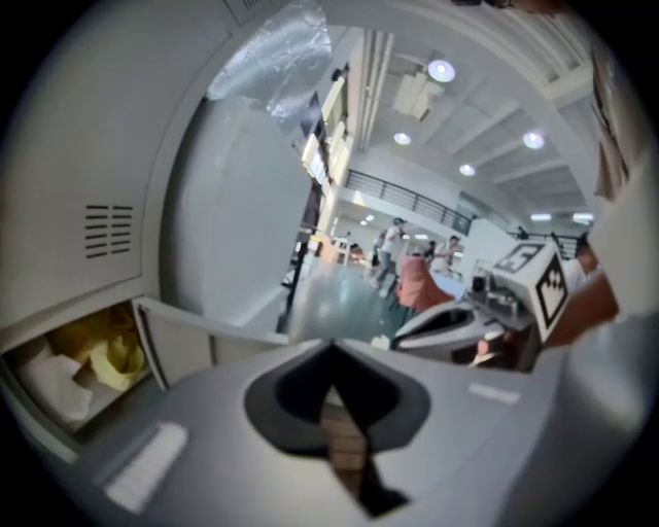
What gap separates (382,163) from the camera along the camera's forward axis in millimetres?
5153

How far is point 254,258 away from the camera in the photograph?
1.351 ft

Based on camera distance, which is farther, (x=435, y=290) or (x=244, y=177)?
(x=435, y=290)

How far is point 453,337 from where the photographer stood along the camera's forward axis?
0.106 metres

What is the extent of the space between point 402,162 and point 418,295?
5.789 metres

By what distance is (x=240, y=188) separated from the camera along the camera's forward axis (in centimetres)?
26.2

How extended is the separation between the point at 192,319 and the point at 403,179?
21.959ft

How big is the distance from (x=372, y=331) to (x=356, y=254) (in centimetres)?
335.3

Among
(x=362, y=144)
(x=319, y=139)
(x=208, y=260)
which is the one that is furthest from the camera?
(x=362, y=144)

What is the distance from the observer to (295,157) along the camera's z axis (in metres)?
0.416

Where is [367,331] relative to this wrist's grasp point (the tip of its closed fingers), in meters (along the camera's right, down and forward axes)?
(0.412, 0.724, 1.578)

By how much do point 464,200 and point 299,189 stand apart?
7.493 metres

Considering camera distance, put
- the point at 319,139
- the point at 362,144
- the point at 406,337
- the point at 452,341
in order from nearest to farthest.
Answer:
1. the point at 452,341
2. the point at 406,337
3. the point at 319,139
4. the point at 362,144

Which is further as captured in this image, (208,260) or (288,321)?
(288,321)

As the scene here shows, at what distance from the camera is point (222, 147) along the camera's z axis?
189mm

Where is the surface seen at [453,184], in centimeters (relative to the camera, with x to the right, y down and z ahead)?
(510.6, -333.1, 505.3)

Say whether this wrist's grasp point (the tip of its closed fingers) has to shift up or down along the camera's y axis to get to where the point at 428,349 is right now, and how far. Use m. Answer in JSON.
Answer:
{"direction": "down", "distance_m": 0.022}

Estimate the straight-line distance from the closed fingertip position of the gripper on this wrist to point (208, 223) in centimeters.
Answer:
27.1

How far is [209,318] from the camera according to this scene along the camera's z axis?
280mm

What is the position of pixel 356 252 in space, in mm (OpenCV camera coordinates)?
(827, -379, 4862)

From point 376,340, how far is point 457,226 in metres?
6.268

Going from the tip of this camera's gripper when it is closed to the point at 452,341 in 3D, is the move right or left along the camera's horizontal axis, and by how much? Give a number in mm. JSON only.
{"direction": "right", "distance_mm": 95}

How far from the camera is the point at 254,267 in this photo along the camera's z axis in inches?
16.74

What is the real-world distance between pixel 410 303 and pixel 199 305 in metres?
1.959

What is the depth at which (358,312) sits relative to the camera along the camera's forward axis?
6.955 feet

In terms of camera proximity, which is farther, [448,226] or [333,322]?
[448,226]

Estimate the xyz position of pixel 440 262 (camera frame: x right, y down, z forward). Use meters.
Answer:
(2.383, -0.037, 2.984)
